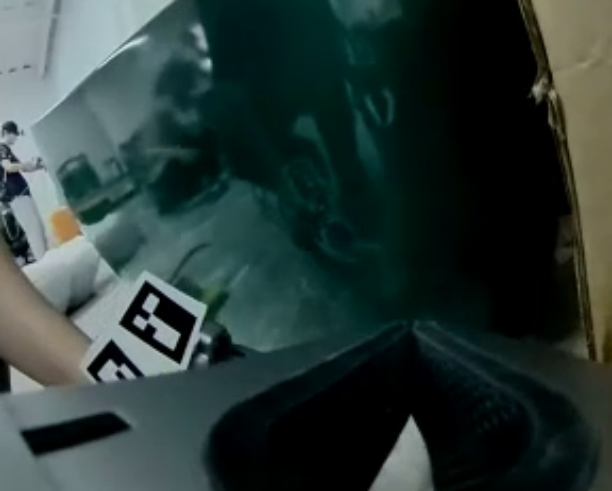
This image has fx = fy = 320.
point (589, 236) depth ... 12.3 cm
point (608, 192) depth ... 10.1 cm
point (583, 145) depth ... 9.9 cm
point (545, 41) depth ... 8.6 cm
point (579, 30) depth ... 7.2 cm
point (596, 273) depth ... 13.0 cm
